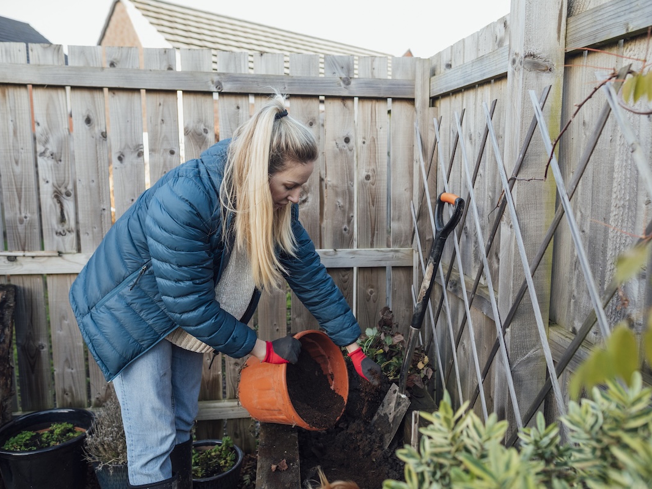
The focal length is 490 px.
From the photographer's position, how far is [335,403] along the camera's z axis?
89.1 inches

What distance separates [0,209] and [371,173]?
1.93 meters

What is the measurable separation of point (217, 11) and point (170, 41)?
1.30 m

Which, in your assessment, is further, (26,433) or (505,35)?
(26,433)

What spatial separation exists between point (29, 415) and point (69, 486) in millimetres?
445

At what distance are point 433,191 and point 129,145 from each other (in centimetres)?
162

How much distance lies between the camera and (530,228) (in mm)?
1537

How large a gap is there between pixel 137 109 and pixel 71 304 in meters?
1.11

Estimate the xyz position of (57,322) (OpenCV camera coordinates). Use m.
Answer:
(-1.44, 0.42, 2.65)

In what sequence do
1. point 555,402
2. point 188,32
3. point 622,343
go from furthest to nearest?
point 188,32
point 555,402
point 622,343

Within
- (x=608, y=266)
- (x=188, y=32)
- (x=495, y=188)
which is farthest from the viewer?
(x=188, y=32)

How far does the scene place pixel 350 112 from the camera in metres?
2.68

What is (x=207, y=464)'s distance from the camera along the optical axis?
2.54m

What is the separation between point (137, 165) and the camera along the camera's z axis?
2571 millimetres

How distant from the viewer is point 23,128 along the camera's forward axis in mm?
2484

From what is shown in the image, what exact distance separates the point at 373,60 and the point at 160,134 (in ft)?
3.99

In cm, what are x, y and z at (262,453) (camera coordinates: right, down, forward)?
(-27, 89, 208)

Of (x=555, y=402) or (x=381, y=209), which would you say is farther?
(x=381, y=209)

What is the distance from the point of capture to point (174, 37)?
22.4ft

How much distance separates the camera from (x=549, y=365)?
4.53ft

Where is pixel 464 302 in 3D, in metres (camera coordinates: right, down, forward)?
(0.63, 0.26, 2.22)

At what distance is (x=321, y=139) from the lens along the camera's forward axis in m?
2.68

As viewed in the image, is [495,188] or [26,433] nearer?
[495,188]
